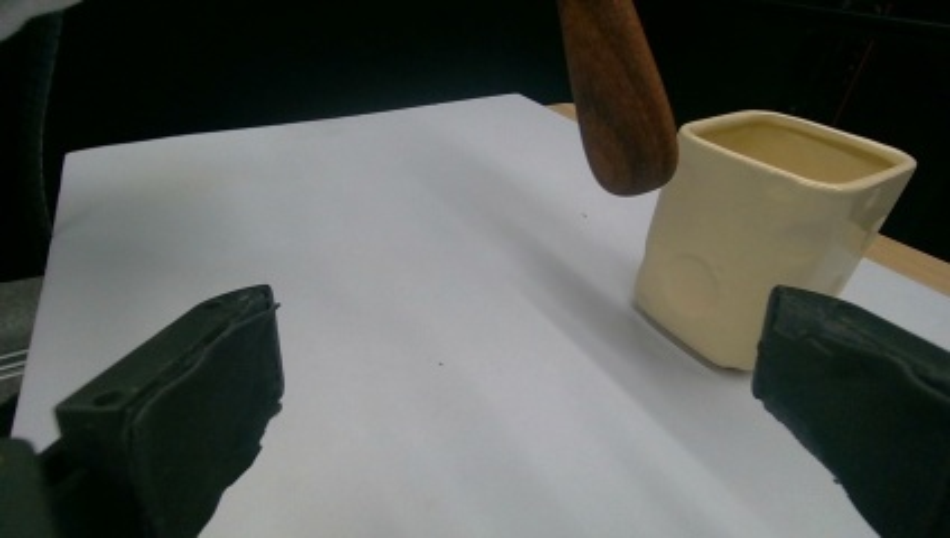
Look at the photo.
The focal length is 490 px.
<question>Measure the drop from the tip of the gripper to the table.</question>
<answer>11.6 centimeters.</answer>
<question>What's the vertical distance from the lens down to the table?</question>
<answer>18.6 centimeters.</answer>
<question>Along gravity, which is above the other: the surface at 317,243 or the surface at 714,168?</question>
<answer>The surface at 714,168.</answer>
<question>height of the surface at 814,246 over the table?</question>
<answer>8.3 centimeters.</answer>
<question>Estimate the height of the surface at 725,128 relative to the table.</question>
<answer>10.6 centimeters.</answer>
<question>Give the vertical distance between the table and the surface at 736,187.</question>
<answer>9.9 centimeters.</answer>
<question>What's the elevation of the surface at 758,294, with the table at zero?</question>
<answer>5.6 centimeters.</answer>
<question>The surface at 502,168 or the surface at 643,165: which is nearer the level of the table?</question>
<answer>The surface at 502,168.</answer>
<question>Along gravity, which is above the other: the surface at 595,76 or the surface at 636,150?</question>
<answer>The surface at 595,76.</answer>
